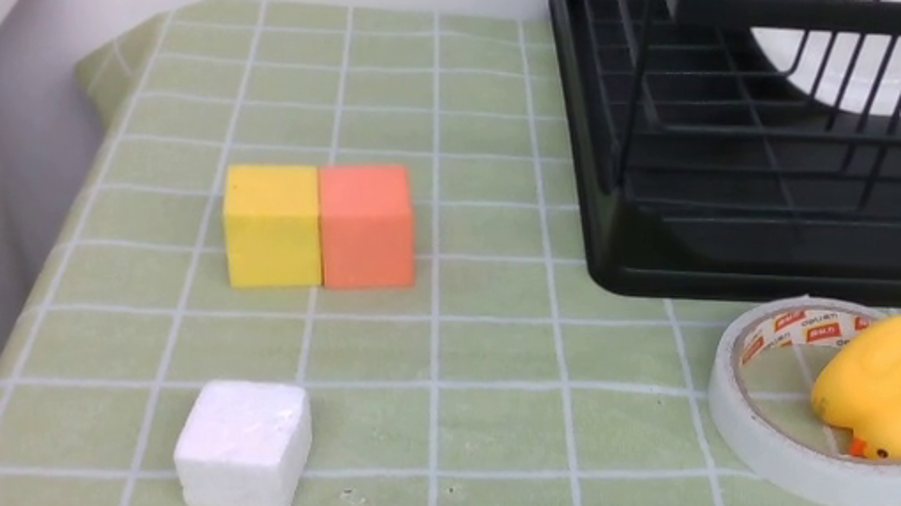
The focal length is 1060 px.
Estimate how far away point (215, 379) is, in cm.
40.4
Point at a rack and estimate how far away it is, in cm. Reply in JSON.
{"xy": [727, 186], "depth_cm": 49.0}
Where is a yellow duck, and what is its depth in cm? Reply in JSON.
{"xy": [864, 395], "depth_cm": 38.4}
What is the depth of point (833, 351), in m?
0.445
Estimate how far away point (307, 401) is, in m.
0.370
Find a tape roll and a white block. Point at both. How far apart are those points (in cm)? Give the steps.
Tape roll: at (848, 483), depth ≈ 37.2 cm
White block: at (242, 450), depth ≈ 34.5 cm
Difference in the image plane ≈ 20.4 cm
Depth difference = 37.2 − 34.5 = 2.7 cm
Distance = √(difference in the image plane² + depth difference²) = √(20.4² + 2.7²) = 20.6 cm
